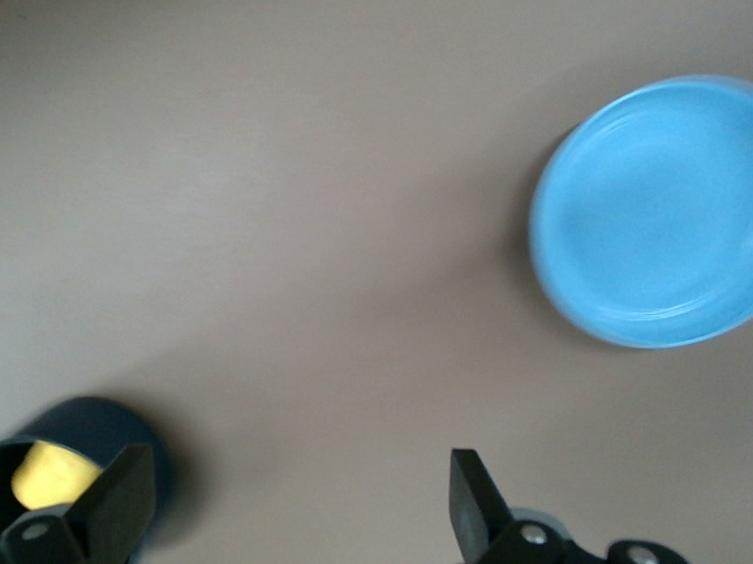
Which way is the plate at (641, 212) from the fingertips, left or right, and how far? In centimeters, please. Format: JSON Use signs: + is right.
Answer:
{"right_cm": 25.2}
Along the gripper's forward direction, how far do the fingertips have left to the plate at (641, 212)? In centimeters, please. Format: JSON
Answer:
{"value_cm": 24.0}
